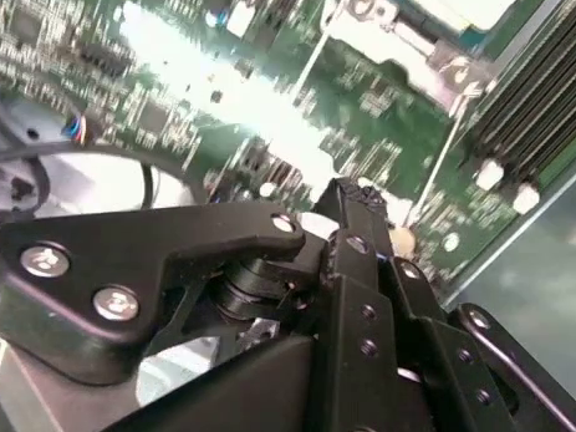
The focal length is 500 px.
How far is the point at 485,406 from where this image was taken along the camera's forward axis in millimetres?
79

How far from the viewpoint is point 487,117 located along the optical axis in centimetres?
19.9

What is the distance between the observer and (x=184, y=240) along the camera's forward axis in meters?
0.091

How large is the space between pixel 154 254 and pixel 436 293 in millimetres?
197

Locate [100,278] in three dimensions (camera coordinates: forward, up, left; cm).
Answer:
(7.2, -0.9, 2.7)

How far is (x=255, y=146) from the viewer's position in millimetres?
221

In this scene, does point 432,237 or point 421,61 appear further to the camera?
point 432,237

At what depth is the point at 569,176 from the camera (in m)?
0.206

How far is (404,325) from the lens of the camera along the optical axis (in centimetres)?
10.5

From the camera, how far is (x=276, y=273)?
0.113 m

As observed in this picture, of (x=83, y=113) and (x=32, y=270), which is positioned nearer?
(x=32, y=270)

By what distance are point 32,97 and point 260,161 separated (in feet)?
0.332

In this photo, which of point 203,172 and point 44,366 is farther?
point 203,172

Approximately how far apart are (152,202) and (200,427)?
19.8cm

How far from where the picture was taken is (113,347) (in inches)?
2.56

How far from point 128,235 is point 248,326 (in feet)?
0.120

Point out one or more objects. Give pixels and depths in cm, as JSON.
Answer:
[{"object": "cover plate", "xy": [385, 29], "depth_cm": 18.6}]

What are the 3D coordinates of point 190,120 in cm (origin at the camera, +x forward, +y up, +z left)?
(21.8, 4.1, 4.2)
